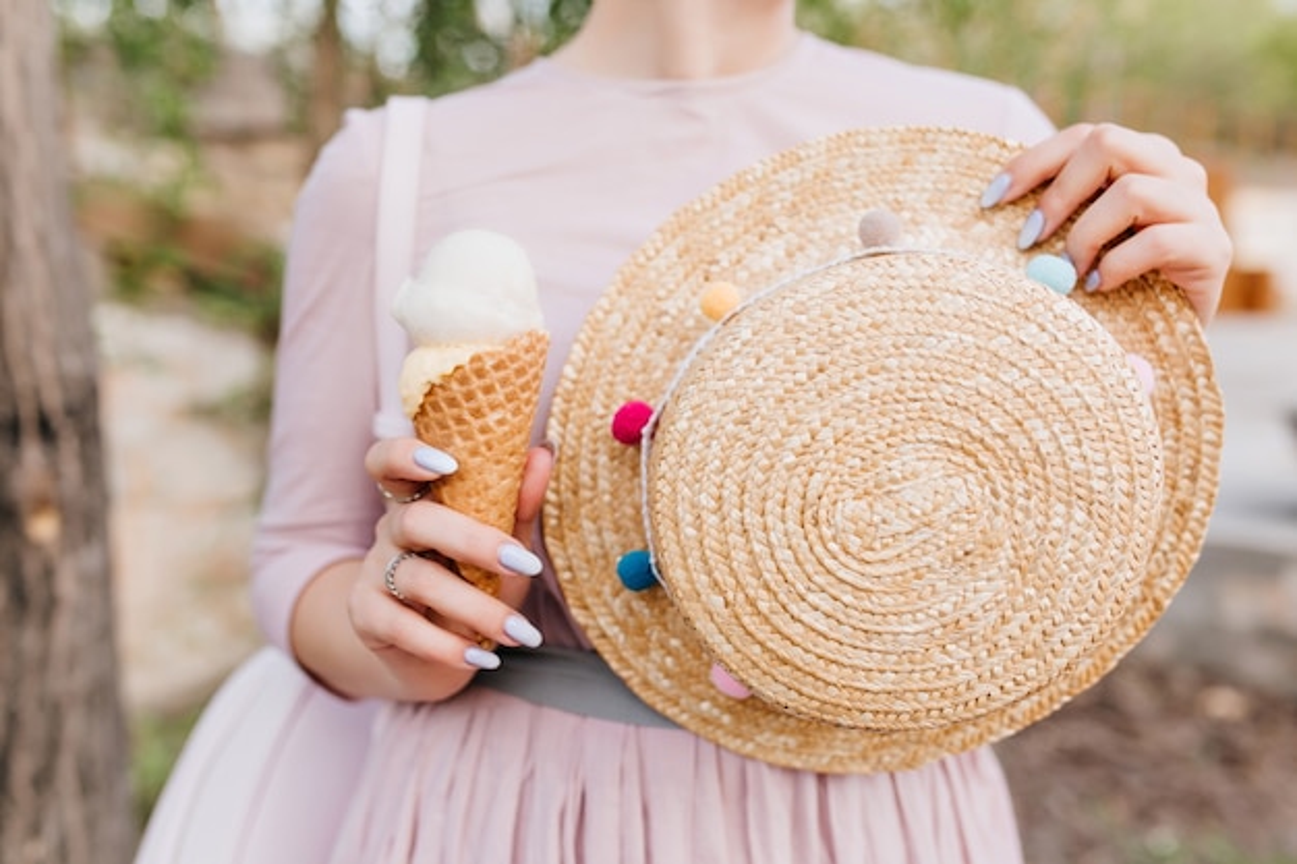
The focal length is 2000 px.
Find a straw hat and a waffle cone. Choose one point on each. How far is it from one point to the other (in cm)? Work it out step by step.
Straw hat: at (875, 465), depth: about 85.7 cm
Waffle cone: at (485, 434), depth: about 86.1 cm
Difference across the image: about 16.8 cm
Depth difference = 86.1 - 85.7 = 0.4 cm
Straight-line distance = sqrt(difference across the image^2 + depth difference^2) = sqrt(16.8^2 + 0.4^2) = 16.8 cm
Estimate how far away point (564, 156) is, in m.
1.014
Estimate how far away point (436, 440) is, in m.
0.865
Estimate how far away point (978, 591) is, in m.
0.849
